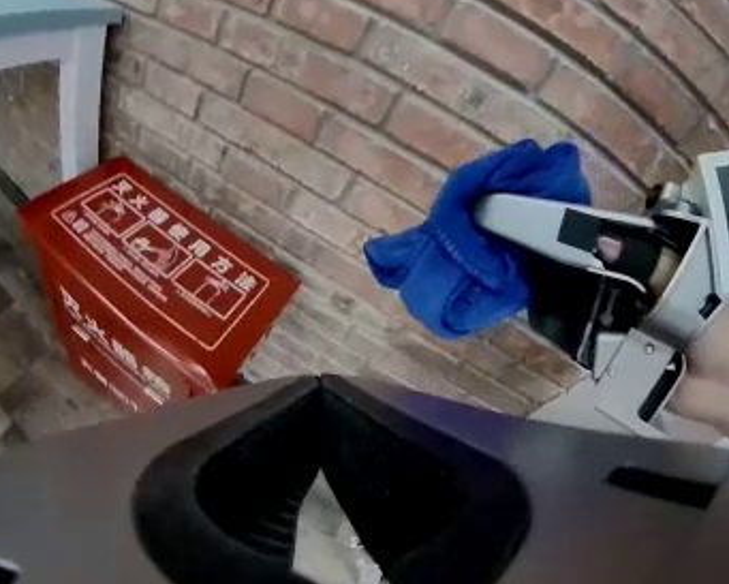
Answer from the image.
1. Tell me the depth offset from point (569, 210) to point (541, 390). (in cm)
38.1 centimetres.
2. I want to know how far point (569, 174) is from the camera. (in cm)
17.0 centimetres.
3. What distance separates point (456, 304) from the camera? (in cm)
20.1 centimetres.
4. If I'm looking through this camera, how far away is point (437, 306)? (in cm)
19.9 centimetres.
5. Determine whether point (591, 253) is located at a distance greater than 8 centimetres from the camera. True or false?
True.
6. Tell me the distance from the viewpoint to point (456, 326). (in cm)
20.5 centimetres.
